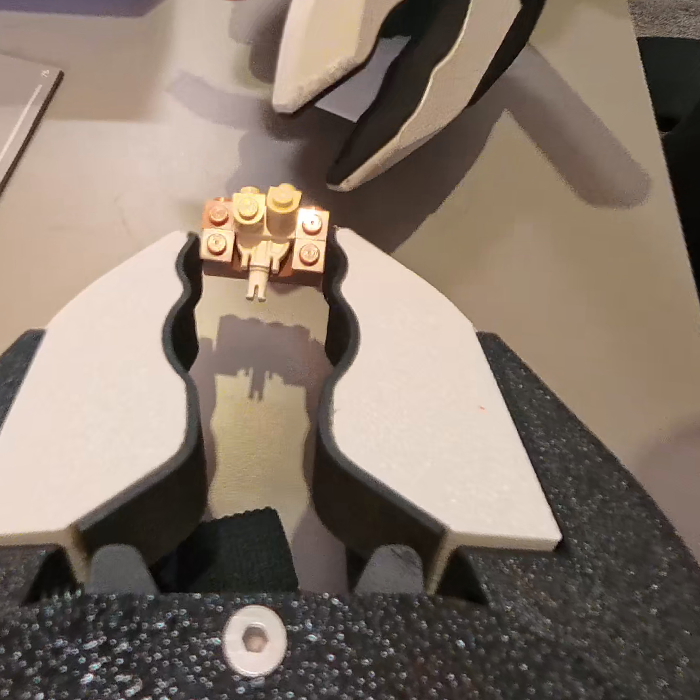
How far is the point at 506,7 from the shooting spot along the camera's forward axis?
0.551ft

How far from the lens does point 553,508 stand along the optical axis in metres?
0.073

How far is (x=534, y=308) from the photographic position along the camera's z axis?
219mm

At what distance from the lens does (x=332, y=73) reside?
0.397ft

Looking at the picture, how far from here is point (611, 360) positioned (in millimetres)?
220

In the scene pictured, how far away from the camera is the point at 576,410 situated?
0.210 m

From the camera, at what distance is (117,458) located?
69 millimetres

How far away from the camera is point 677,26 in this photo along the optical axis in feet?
5.014

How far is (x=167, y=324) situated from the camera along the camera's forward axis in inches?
3.54

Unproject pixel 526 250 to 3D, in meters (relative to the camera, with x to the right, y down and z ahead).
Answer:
(0.069, -0.043, 0.226)

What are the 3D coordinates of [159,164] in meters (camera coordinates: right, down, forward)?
(-0.078, -0.075, 0.196)

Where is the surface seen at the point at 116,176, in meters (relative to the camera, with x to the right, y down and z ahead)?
(-0.093, -0.069, 0.190)

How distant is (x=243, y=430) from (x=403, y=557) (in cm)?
12.1
